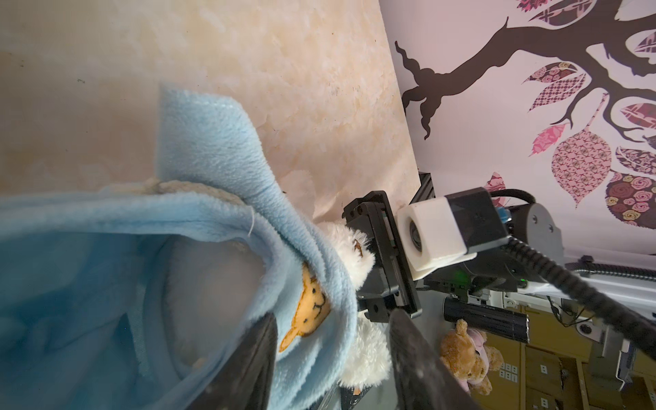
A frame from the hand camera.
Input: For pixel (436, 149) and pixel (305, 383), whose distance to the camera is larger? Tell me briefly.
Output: Seen from the camera, of pixel (436, 149) and pixel (305, 383) the further one is pixel (436, 149).
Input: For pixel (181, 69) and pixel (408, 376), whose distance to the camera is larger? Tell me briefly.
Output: Seen from the camera, of pixel (181, 69) and pixel (408, 376) the further one is pixel (181, 69).
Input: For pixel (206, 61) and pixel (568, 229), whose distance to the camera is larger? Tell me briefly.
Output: Seen from the camera, of pixel (206, 61) and pixel (568, 229) the further one is pixel (568, 229).
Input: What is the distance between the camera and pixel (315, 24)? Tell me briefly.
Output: Looking through the camera, pixel (315, 24) is about 35.8 centimeters away.
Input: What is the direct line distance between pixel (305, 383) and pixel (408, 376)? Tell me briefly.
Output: Pixel (305, 383) and pixel (408, 376) sit about 5.3 centimeters from each other.
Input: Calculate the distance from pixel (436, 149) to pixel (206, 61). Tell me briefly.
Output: Going straight from pixel (436, 149) to pixel (206, 61) covers 60.9 centimeters.
